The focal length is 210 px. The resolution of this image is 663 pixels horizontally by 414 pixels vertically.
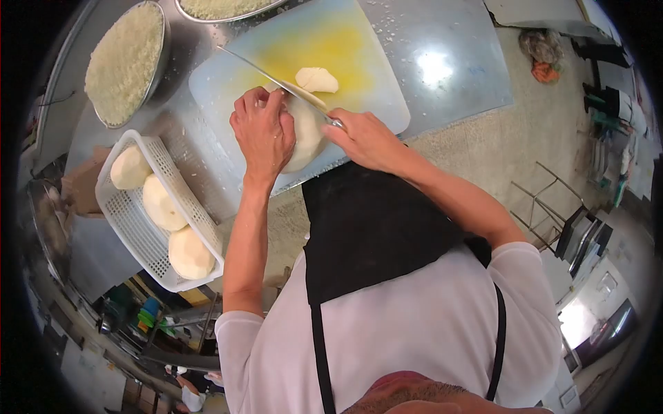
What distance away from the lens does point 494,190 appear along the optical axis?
1543 millimetres

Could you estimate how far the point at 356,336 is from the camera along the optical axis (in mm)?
161

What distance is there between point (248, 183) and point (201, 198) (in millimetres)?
303

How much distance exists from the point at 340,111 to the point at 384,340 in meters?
0.298

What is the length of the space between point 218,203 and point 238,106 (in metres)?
0.325

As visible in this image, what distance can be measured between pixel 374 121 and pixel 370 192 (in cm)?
13.2

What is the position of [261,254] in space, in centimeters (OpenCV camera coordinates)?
(-14.2, 8.2, 34.7)

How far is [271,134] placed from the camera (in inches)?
10.78

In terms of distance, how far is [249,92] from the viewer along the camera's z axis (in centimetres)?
25.2

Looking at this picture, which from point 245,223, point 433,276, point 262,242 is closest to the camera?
point 433,276

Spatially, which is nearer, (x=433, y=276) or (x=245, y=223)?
(x=433, y=276)

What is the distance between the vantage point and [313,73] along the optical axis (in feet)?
1.134

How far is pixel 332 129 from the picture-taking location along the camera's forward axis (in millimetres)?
296

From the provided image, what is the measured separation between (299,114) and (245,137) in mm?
91

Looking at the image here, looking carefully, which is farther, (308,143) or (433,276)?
(308,143)

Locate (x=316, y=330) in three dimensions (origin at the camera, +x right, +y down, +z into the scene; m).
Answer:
(-0.025, 0.114, 0.173)

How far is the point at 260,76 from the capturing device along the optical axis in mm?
319

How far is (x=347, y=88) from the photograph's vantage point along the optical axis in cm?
37.2

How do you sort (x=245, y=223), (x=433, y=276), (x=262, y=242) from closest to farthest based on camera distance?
(x=433, y=276), (x=245, y=223), (x=262, y=242)

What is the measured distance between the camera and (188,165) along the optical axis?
1.409 ft

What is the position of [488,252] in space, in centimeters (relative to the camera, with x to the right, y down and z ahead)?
(16.3, 5.1, 19.5)

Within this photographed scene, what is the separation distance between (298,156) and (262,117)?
9.6 cm
